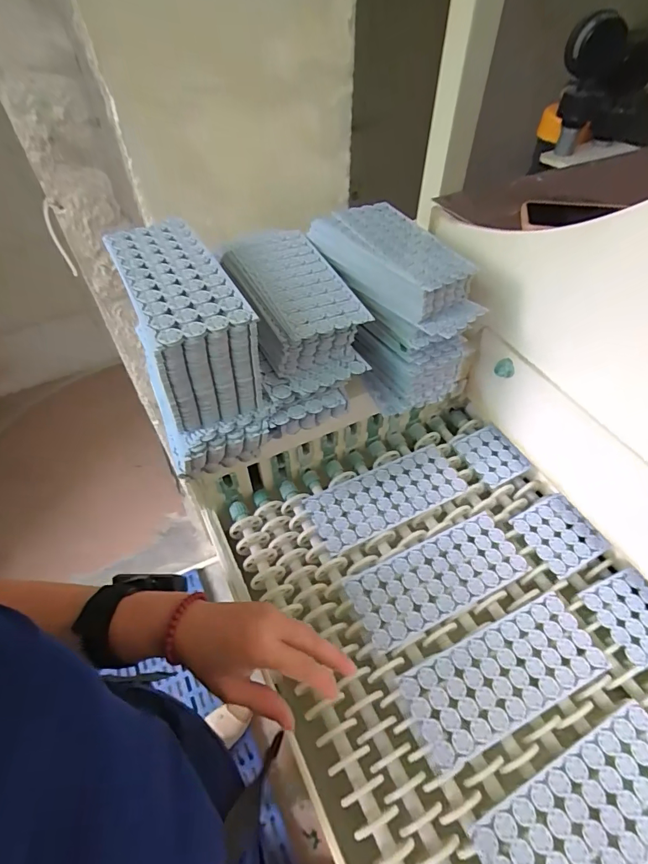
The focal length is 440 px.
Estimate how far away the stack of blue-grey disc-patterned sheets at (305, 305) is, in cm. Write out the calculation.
Endpoints: (256, 236), (322, 381)
Actual size ≈ 18.1 cm
Size in pixels = √((322 − 256)² + (381 − 236)²) = 159 px
Depth = focal length × actual size ÷ size in pixels = 440 × 18.1 ÷ 159 = 50.1 cm
